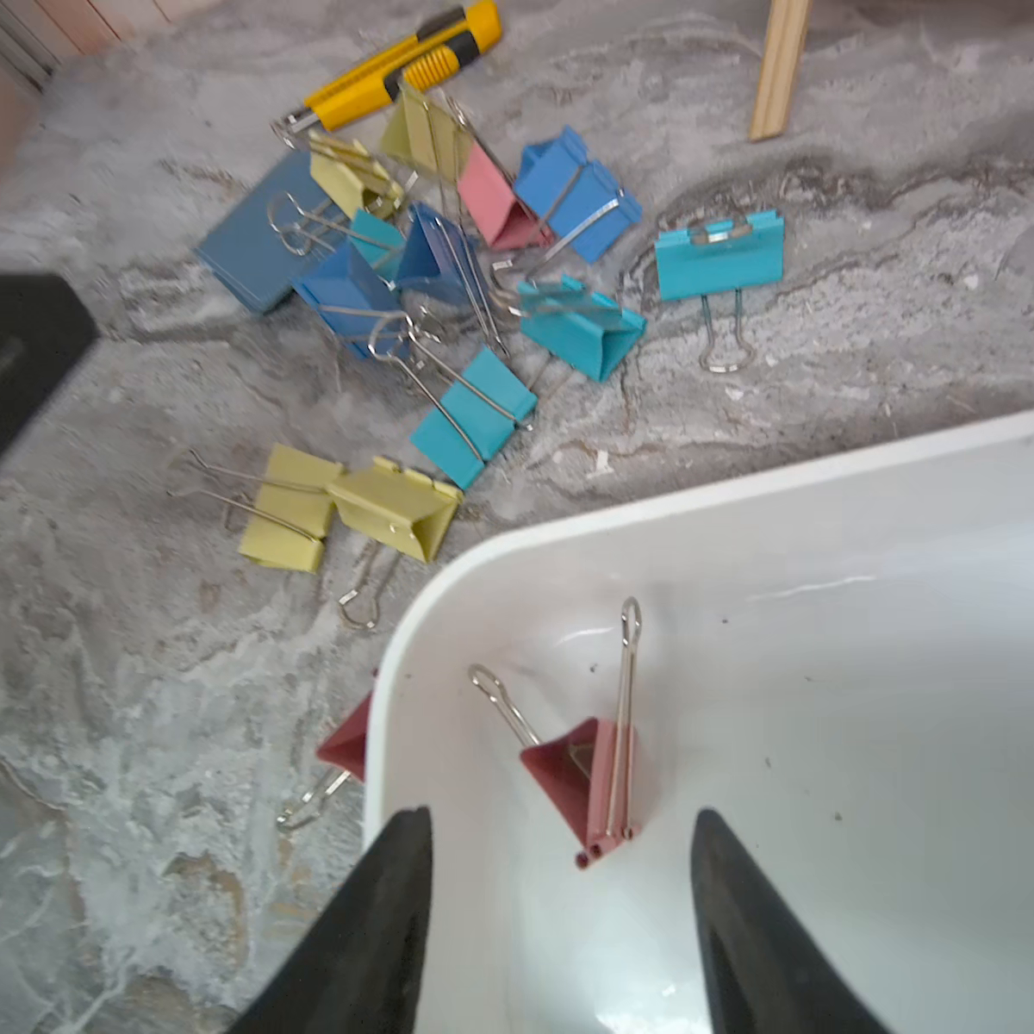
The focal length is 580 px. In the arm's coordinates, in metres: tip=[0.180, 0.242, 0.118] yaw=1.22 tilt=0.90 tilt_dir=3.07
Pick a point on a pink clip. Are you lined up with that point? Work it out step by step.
Pink clip: at (587, 778)
Going straight down, the gripper lands at: (673, 803)
Error right in the picture ~ -0.018 m
Error up in the picture ~ 0.007 m
Picture right, in the arm's axes = (cos(yaw), sin(yaw)) = (cos(1.22), sin(1.22)) = (0.344, 0.939)
Picture up, in the arm's axes = (-sin(yaw), cos(yaw)) = (-0.939, 0.344)
Move = error right * picture right + error up * picture up = -0.018 * (0.344, 0.939) + 0.007 * (-0.939, 0.344) = (-0.013, -0.014) m
Target = tip + move = (0.180, 0.242) + (-0.013, -0.014) = (0.167, 0.228) m
Distance to move = sqrt((-0.013)**2 + (-0.014)**2) = 0.019 m
Lined up (within 0.02 m)? 0.019 < 0.02, so yes
